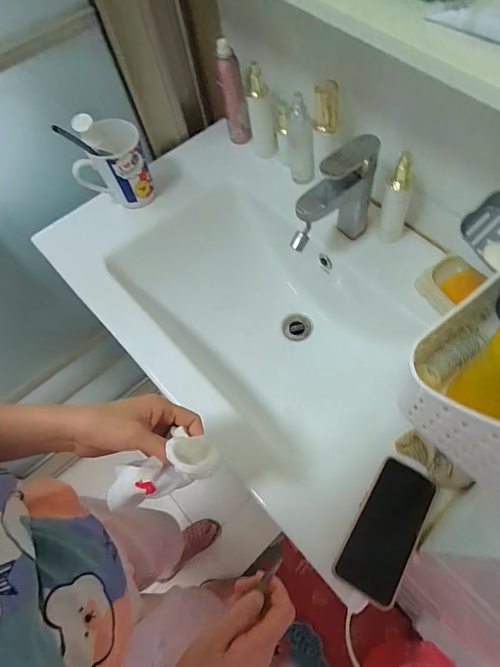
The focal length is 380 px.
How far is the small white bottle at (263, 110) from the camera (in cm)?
70.3
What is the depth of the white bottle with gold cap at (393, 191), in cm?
59.4
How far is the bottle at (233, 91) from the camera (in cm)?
69.9
